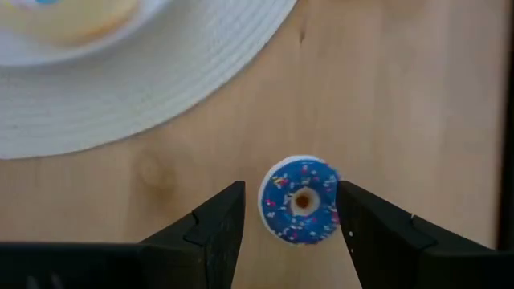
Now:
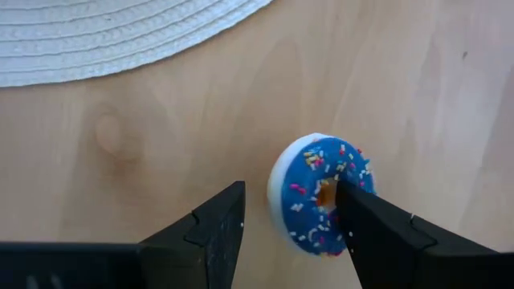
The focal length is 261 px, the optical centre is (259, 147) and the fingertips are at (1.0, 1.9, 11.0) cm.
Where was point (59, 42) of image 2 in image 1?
[112, 115]
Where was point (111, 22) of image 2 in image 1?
[144, 94]
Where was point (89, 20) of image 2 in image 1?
[130, 96]
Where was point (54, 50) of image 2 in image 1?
[109, 121]
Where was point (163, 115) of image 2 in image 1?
[188, 152]
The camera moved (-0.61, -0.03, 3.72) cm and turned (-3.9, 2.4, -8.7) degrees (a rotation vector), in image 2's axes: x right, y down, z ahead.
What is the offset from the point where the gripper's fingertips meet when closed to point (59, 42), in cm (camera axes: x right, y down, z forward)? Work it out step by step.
Same point in image 1: (112, 115)
Lens distortion: small
With the camera's turn undone = (112, 115) rotated by (3.9, -2.4, 8.7) degrees = (103, 72)
Disparity in x = 103 − 59 = 44 px
Pixels from centre = 103 − 259 = -156 px
Depth = (focal length × move right − pixels from centre × move ahead) / disparity = (261 × (-0.61) − (-156) × 3.72) / 44 = (-159.21 − (-580.32)) / 44 = 421.11 / 44 = 9.6 cm
Right of the camera = (x − centre x) × depth / focal length = (59 − 259) × 9.6 / 261 = -7.4 cm
Down from the camera = (y − centre y) × depth / focal length = (42 − 147) × 9.6 / 261 = -3.9 cm
From the fingertips = (right, down, depth) − fingertips = (-7.4, -3.9, 9.6) − (1.0, 1.9, 11.0) = (-8.4, -5.8, -1.4) cm
If I closed now, would that point be between the fingertips? no
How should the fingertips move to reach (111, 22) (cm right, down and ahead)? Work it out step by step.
Same point in image 1: (144, 94)
Lens distortion: small
With the camera's turn undone = (144, 94) rotated by (3.9, -2.4, 8.7) degrees = (140, 56)
Disparity in y = 56 − 22 = 34 px
Pixels from centre = 56 − 147 = -91 px
Depth = (focal length × move down − pixels from centre × move ahead) / disparity = (261 × (-0.03) − (-91) × 3.72) / 34 = (-7.83 − (-338.52)) / 34 = 330.69 / 34 = 9.7 cm
Right of the camera = (x − centre x) × depth / focal length = (111 − 259) × 9.7 / 261 = -5.5 cm
Down from the camera = (y − centre y) × depth / focal length = (22 − 147) × 9.7 / 261 = -4.6 cm
From the fingertips = (right, down, depth) − fingertips = (-5.5, -4.6, 9.7) − (1.0, 1.9, 11.0) = (-6.5, -6.5, -1.3) cm
If I closed now, would that point be between the fingertips? no
